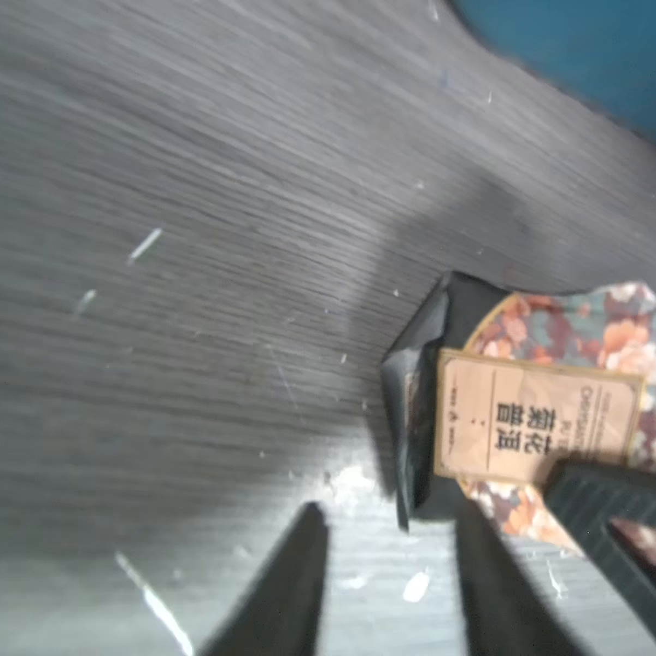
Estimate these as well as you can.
Can you estimate how wide the beige label actually is?
It's about 3.2cm across.
